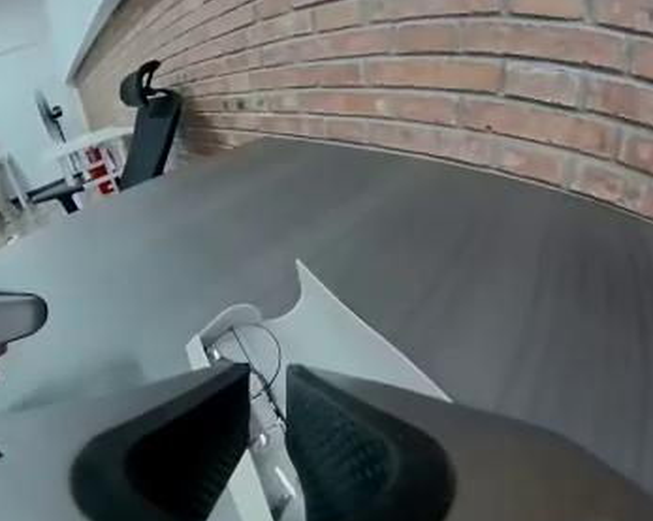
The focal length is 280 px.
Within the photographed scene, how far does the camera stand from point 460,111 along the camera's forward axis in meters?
0.43

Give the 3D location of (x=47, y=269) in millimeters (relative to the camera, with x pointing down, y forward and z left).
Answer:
(21, 273, 372)

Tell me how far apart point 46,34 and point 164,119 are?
3959 mm

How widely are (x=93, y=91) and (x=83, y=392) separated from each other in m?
3.27

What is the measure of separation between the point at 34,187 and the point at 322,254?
192.53 inches

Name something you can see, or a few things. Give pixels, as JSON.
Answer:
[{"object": "glasses", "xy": [254, 362]}, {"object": "case", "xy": [330, 322]}]

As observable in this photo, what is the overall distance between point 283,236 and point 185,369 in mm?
184

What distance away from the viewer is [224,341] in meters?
0.20

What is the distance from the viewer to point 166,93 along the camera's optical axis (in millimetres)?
853

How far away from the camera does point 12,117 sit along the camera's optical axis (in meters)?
2.11

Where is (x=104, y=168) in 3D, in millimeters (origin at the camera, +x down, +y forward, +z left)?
(-589, 1416, 1412)

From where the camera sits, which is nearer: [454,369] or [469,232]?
[454,369]

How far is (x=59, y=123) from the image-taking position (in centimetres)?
260.2

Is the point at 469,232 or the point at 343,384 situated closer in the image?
the point at 343,384

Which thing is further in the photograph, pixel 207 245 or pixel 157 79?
pixel 157 79

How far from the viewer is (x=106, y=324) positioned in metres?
0.21

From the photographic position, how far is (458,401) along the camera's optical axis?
17.0 cm

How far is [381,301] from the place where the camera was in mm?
240
